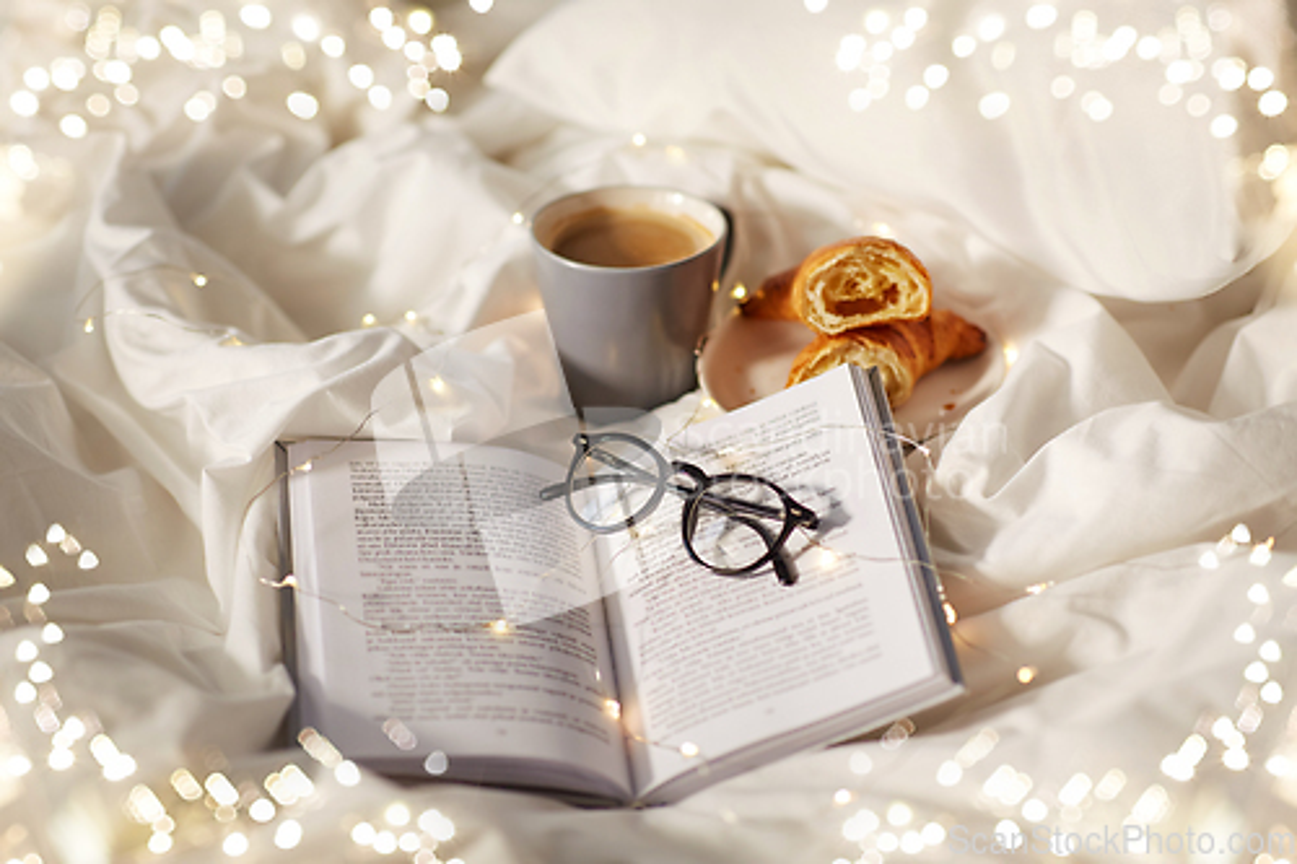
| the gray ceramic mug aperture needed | 103 mm |
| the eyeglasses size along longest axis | 130 mm |
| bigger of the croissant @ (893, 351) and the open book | The open book |
